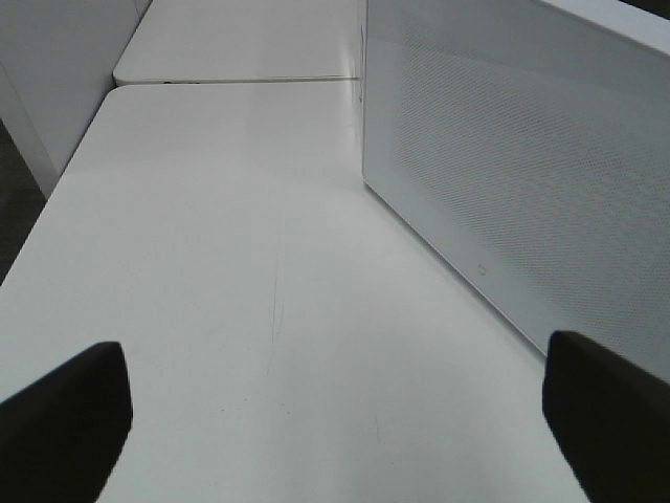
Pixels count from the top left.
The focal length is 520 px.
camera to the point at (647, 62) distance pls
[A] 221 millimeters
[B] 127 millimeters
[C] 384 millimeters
[A]
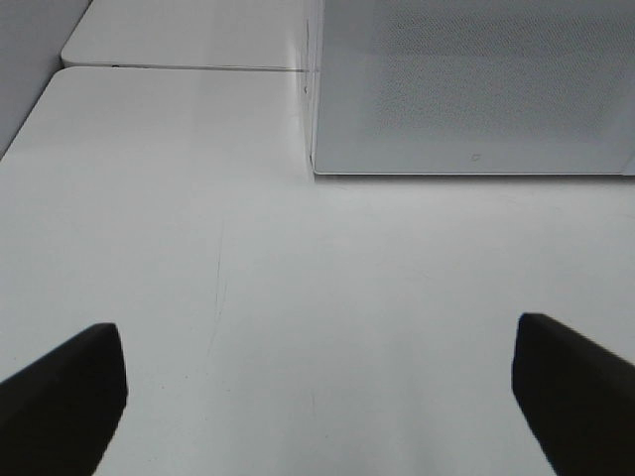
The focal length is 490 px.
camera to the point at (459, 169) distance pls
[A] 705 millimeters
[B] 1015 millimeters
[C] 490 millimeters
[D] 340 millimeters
[C]
